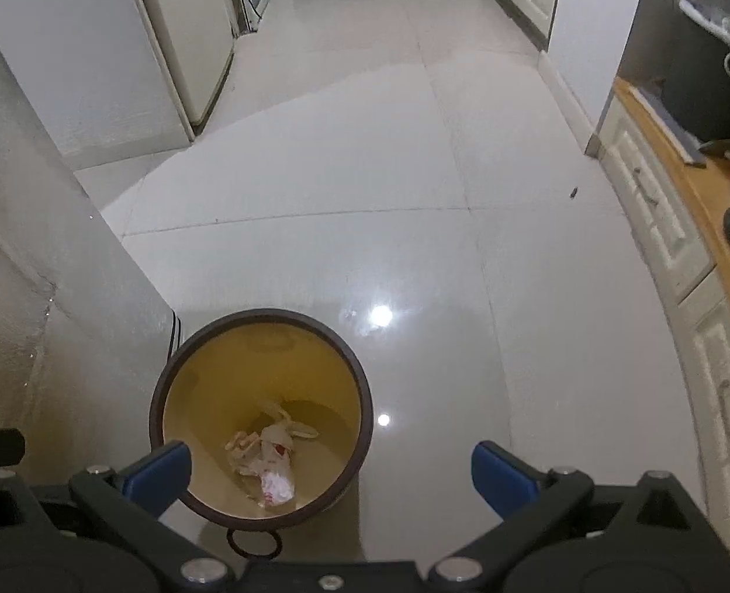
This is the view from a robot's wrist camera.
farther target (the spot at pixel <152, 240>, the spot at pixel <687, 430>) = The spot at pixel <152, 240>.
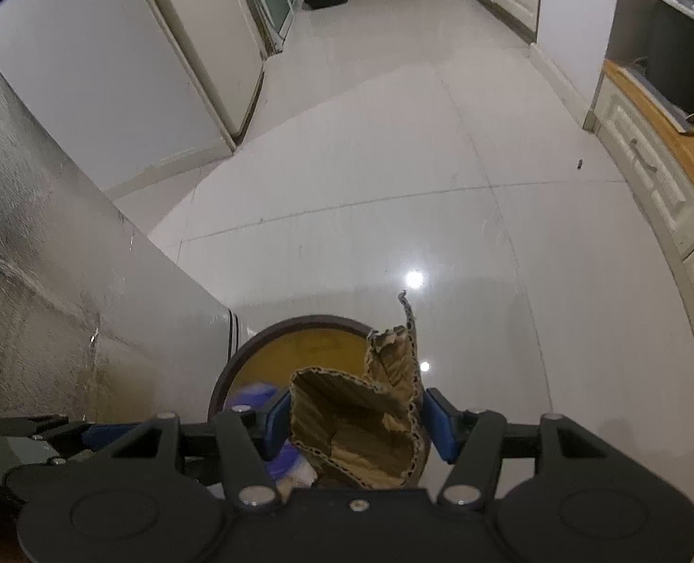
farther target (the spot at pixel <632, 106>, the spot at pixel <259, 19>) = The spot at pixel <259, 19>.
